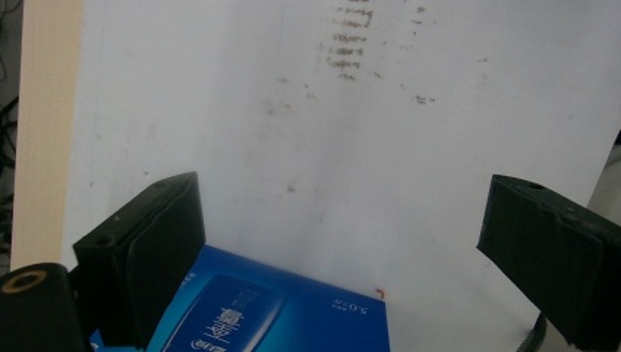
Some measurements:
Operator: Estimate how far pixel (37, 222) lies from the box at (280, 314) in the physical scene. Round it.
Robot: About 13 inches.
